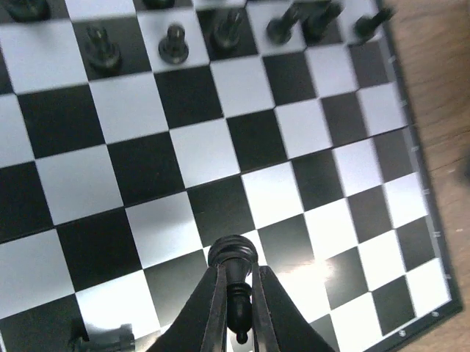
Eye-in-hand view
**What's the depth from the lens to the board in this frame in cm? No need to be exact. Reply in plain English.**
It's about 17 centimetres away.

